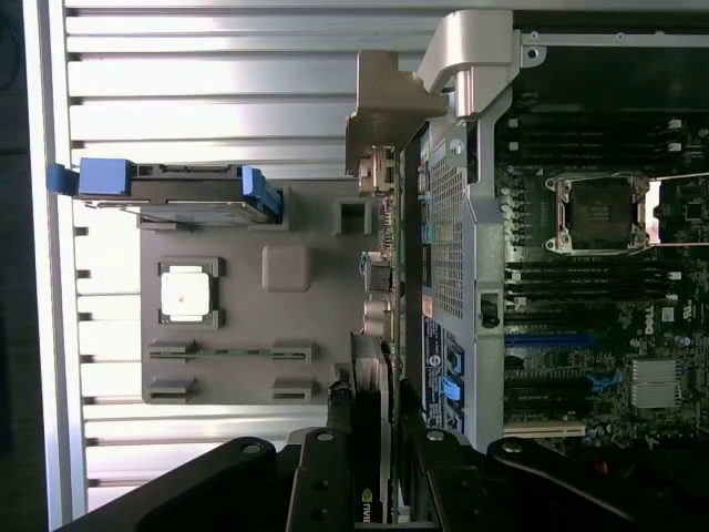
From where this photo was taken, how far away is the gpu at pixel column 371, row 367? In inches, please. From the lens, the gpu at pixel column 371, row 367 is about 5.6 inches away.
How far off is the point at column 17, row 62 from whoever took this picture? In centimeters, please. The distance between the lens and the point at column 17, row 62 is 129.3 centimeters.
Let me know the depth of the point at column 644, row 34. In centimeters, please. Seen from the camera, the point at column 644, row 34 lies at a depth of 24.6 centimeters.
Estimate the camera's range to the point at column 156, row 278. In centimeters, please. The depth of the point at column 156, row 278 is 39.9 centimeters.
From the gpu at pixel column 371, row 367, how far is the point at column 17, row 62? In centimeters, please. The segment joining the gpu at pixel column 371, row 367 and the point at column 17, row 62 has a length of 166.7 centimeters.
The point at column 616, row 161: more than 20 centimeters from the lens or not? Yes.
